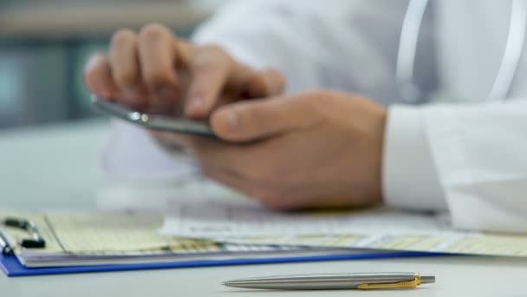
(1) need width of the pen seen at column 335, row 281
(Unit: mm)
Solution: 8 millimetres
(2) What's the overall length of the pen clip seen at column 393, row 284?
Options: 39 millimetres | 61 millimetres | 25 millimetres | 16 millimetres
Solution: 39 millimetres
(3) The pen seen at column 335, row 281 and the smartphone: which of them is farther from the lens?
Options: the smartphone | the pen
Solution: the smartphone
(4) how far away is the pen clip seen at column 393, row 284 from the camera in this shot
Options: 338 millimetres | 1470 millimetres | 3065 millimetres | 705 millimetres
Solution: 705 millimetres
